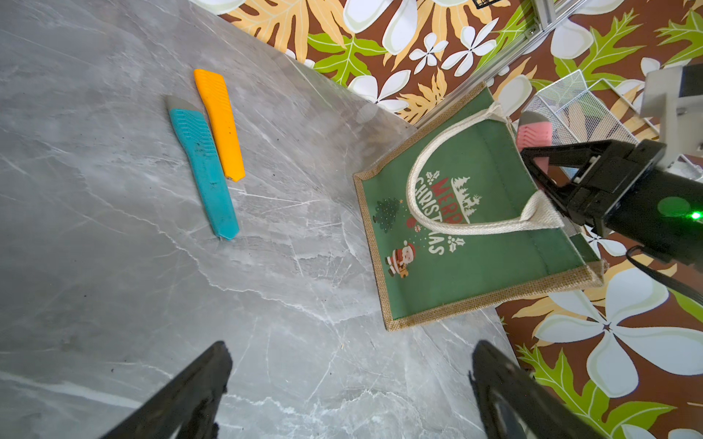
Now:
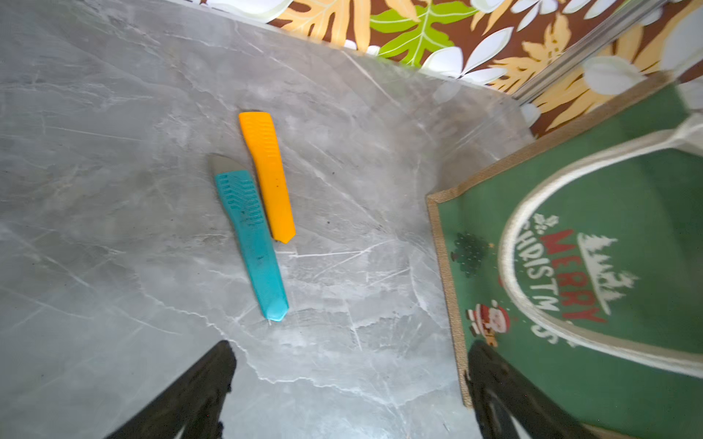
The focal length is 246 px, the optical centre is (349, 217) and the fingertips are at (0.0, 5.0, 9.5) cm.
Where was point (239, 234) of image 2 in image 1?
[193, 162]
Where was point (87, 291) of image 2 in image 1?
[24, 178]
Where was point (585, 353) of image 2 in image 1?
[459, 252]
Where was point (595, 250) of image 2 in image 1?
[460, 187]
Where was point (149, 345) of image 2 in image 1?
[95, 239]
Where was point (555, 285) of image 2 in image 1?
[440, 216]
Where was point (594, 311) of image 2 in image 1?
[462, 223]
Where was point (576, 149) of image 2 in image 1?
[445, 126]
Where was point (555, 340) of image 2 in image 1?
[442, 251]
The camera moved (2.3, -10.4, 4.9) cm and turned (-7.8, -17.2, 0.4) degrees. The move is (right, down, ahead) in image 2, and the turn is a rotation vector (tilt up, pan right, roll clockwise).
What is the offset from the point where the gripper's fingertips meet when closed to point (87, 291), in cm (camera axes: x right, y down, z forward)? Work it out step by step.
In image 1: (24, 178)
Lens distortion: small
Corrected for the turn = (24, 178) rotated by (7.8, 17.2, -0.4) degrees = (167, 159)
Parallax in y = 159 - 291 = -132 px
Pixels from centre = 159 - 217 = -58 px
Depth = (focal length · move down - pixels from centre · move ahead) / parallax = (246 · (-10.4) - (-58) · 4.9) / (-132) = (-2558.4 - (-284.2)) / (-132) = -2274.2 / (-132) = 17.2 cm
Right of the camera ≈ -18.4 cm
Down from the camera ≈ 4.9 cm
From the fingertips = (right, down, depth) - fingertips = (-18.4, 4.9, 17.2) - (0.0, 5.0, 9.5) = (-18.4, -0.1, 7.7) cm
Between the fingers? no
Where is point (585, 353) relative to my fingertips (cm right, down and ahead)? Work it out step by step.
In image 1: (459, 252)
Lens distortion: small
Corrected for the turn = (459, 252) rotated by (7.8, 17.2, -0.4) degrees = (563, 221)
Parallax in y = 221 - 353 = -132 px
Pixels from centre = 221 - 217 = 4 px
Depth = (focal length · move down - pixels from centre · move ahead) / parallax = (246 · (-10.4) - 4 · 4.9) / (-132) = (-2558.4 - 19.6) / (-132) = -2578 / (-132) = 19.5 cm
Right of the camera ≈ 18.8 cm
Down from the camera ≈ 10.2 cm
From the fingertips = (right, down, depth) - fingertips = (18.8, 10.2, 19.5) - (0.0, 5.0, 9.5) = (18.8, 5.2, 10.0) cm
Between the fingers? no
